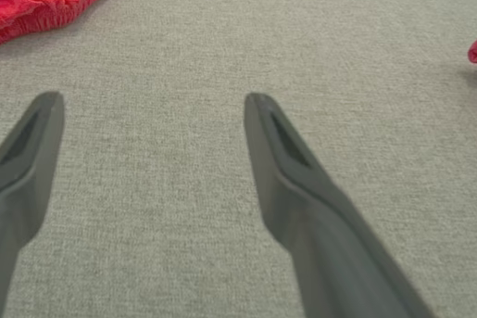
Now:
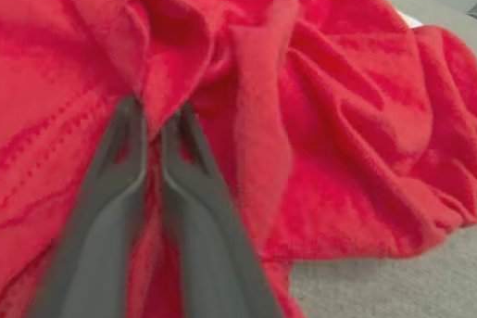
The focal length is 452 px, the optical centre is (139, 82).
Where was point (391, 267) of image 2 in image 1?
[63, 42]
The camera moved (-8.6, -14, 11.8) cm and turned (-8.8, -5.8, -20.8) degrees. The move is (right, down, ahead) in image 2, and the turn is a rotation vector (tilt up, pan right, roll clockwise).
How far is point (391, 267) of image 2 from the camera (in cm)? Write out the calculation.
Same point in image 1: (63, 42)
Lens distortion: small
Corrected for the turn = (63, 42) rotated by (8.8, 5.8, 20.8) degrees = (139, -44)
Parallax in y = -44 - 267 = -311 px
Pixels from centre = -44 - 82 = -126 px
Depth = (focal length * move down - pixels from centre * move ahead) / parallax = (452 * (-14) - (-126) * 11.8) / (-311) = (-6328 - (-1486.8)) / (-311) = -4841.2 / (-311) = 15.6 cm
